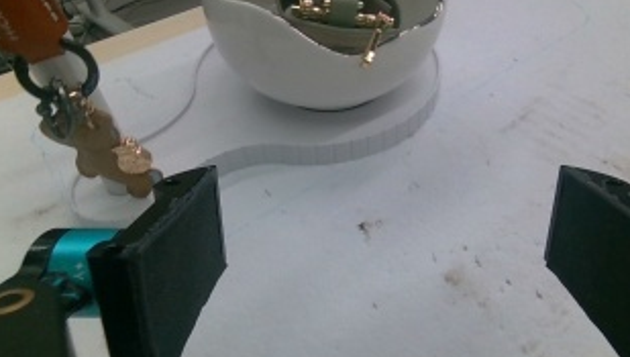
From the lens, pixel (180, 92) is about 312 millimeters away.
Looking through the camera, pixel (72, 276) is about 78 millimeters away.
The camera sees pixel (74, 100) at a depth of 185 millimeters.
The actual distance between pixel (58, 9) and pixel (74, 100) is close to 35 millimeters.
